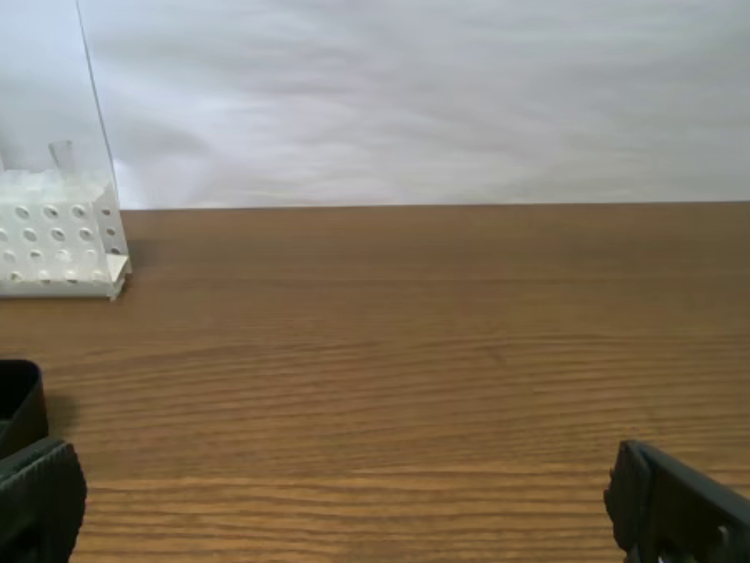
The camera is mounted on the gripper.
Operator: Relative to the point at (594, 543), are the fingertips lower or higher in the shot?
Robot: higher
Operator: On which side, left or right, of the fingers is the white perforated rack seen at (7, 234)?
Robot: left
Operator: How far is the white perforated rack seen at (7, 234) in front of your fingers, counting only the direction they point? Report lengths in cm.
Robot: roughly 29.5 cm
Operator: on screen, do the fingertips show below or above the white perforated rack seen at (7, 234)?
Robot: below
